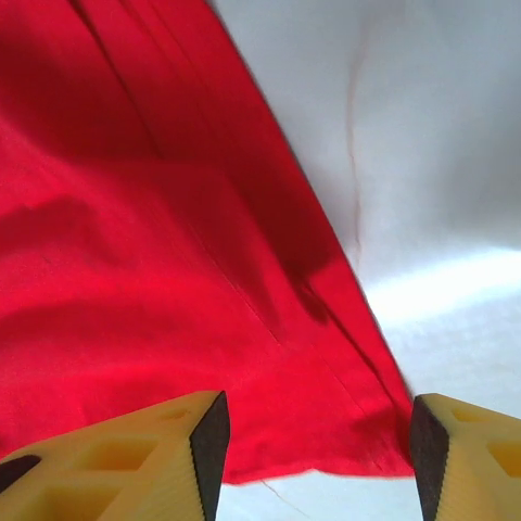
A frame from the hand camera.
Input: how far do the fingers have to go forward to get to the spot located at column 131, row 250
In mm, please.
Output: Moving straight along its axis, the tool tip reaches the level of the spot located at column 131, row 250 after 66 millimetres.
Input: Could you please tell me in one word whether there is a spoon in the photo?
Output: No
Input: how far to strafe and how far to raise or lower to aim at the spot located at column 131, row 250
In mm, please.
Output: The alignment correction needed for the spot located at column 131, row 250 in the tool frame is 66 millimetres to the left and 8 millimetres up.
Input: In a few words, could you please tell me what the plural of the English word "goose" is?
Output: The plural is "geese".
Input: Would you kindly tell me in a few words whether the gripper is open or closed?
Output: It is open.
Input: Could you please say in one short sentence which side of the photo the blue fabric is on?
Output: The fabric is red, not blue, and it is on the left side.
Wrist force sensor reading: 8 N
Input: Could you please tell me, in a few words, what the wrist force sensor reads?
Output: 8 N
